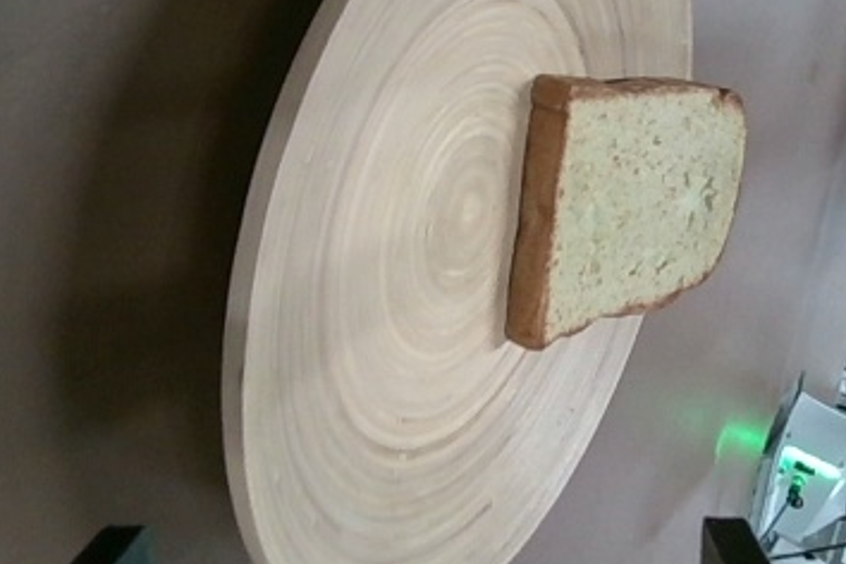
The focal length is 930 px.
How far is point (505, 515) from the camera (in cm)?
40.1
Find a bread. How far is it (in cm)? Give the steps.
Location: (634, 161)
Edge pixels: (615, 314), (642, 79)
Apparent span = sqrt((642 - 615)^2 + (314 - 79)^2) = 237 px
Actual span ≈ 10.9 cm
Depth = focal length * actual span / apparent span = 930 * 10.9 / 237 = 42.8 cm
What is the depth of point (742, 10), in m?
0.643
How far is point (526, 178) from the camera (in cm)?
38.5
